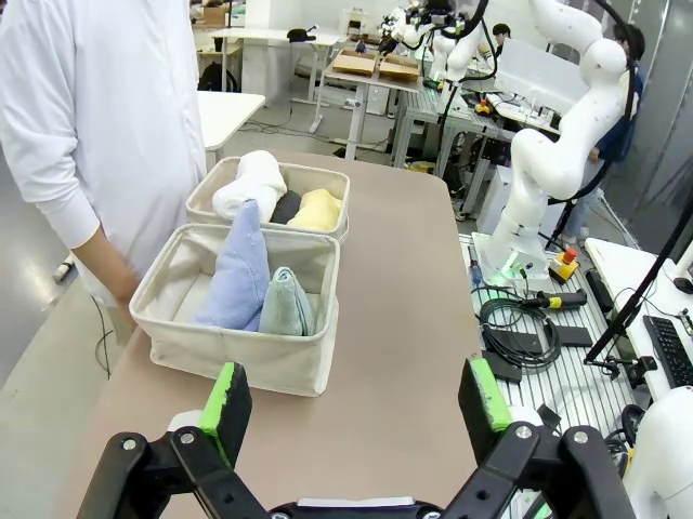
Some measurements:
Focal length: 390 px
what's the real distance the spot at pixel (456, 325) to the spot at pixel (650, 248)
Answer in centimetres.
Roughly 316.9 centimetres.
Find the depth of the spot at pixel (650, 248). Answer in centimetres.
Roughly 269.2 centimetres.
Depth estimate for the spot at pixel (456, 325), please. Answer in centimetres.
Roughly 70.6 centimetres.
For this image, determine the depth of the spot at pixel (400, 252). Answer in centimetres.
Roughly 85.2 centimetres.
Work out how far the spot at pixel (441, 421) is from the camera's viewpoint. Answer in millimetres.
Roughly 553 millimetres.
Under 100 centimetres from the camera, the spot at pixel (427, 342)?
Yes.
